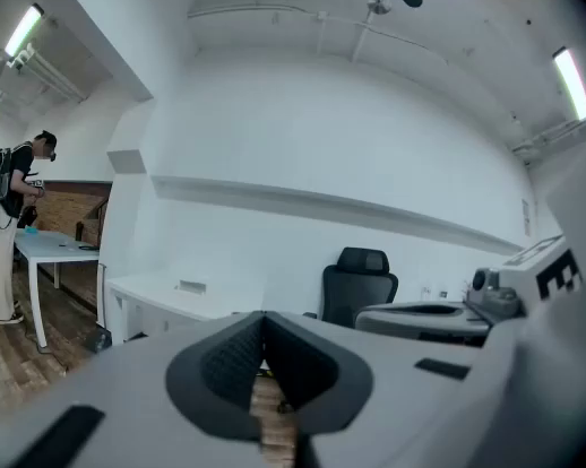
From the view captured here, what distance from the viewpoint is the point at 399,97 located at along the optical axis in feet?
4.667

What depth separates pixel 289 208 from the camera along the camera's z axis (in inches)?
52.10

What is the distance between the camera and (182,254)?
118.5cm

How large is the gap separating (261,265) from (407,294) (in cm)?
132.1

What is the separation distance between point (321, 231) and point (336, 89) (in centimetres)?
133.5

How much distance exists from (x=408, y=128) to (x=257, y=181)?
156.9cm

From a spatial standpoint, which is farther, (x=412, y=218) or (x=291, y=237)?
(x=412, y=218)

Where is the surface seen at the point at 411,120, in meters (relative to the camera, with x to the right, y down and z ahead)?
(1.243, -1.128, 1.399)

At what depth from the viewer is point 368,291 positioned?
1.192 meters

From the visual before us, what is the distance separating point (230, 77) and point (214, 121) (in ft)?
1.877

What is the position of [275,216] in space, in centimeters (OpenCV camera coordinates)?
(-13.4, -13.6, 130.5)

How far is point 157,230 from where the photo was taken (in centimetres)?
117.1

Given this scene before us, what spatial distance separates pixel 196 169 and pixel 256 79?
1.032 meters

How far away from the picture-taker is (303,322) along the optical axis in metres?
0.089

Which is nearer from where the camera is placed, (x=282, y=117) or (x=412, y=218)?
(x=282, y=117)

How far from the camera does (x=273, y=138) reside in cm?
118.1

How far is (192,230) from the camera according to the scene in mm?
1213

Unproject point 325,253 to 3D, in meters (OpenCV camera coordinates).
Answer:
(0.251, 0.154, 1.330)

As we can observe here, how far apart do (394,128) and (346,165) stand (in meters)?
0.724

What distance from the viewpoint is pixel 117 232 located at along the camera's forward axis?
0.950 metres
